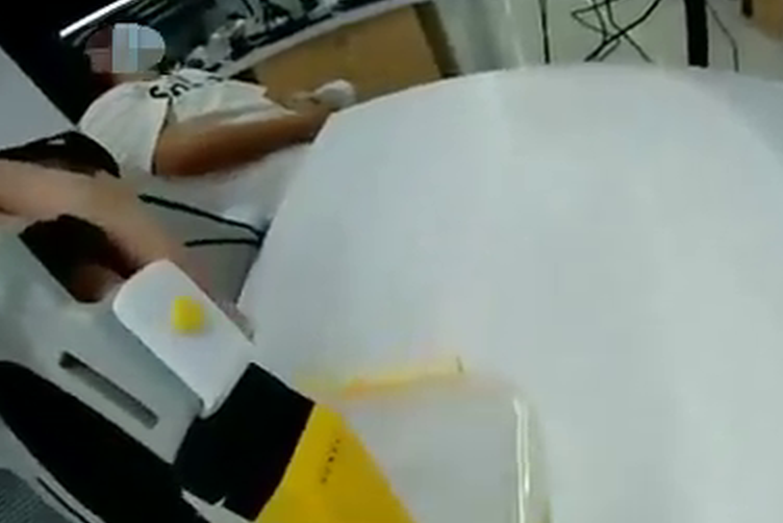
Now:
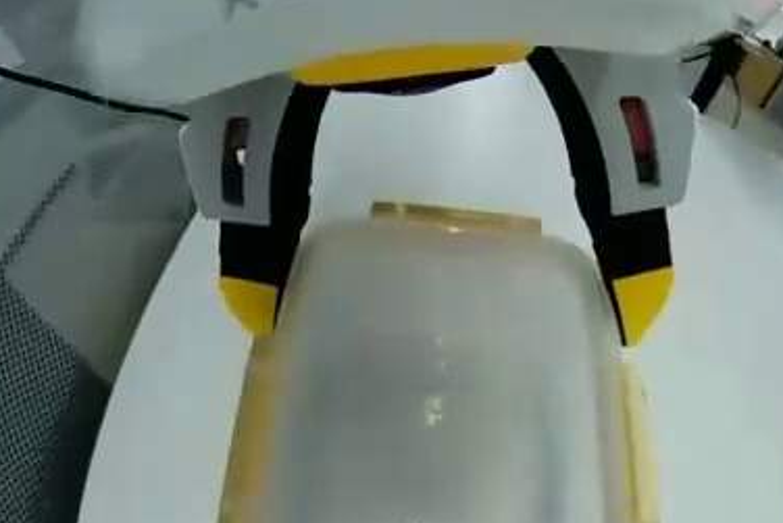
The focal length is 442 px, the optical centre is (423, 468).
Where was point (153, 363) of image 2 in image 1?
hidden
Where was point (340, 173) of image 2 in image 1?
[341, 249]
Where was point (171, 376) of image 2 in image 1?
hidden
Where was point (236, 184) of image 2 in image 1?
moved
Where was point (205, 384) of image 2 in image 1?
hidden
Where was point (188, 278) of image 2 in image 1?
hidden
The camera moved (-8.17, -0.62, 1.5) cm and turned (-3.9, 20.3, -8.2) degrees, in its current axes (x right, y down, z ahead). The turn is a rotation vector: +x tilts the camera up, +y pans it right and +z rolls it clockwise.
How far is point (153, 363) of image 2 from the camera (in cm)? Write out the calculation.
Match in image 1: hidden, so can't triangulate
Estimated depth ≈ 19.5 cm
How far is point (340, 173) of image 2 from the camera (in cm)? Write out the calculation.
Match in image 1: (341, 249)
Lens distortion: too large to triangulate
Estimated depth ≈ 24.2 cm
